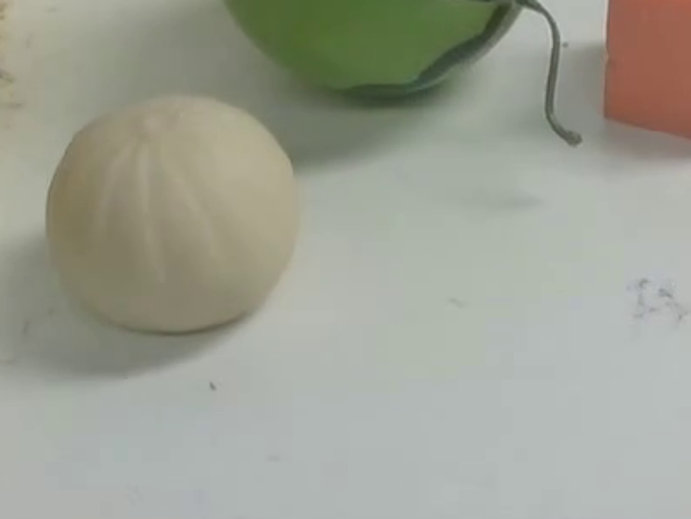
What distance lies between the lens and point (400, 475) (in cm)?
28.2

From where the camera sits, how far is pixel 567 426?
0.944 feet

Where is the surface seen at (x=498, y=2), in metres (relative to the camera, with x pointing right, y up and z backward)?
(0.032, 0.054, -0.333)

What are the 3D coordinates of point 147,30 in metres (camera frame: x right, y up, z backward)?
(-0.051, 0.059, -0.401)

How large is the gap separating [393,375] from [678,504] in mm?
60

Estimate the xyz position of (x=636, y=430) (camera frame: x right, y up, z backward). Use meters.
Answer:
(0.053, -0.031, -0.286)

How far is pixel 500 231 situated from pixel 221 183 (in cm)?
6.6

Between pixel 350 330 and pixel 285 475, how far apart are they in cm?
3.9

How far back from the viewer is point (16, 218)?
348mm

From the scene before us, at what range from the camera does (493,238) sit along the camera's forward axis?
0.329 m

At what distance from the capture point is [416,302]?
316 millimetres

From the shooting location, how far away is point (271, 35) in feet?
1.105

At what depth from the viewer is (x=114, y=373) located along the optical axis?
308 mm

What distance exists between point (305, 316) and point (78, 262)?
47 mm

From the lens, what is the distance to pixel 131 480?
28.7 cm

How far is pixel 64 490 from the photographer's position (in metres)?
0.286

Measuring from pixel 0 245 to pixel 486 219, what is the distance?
0.106 metres
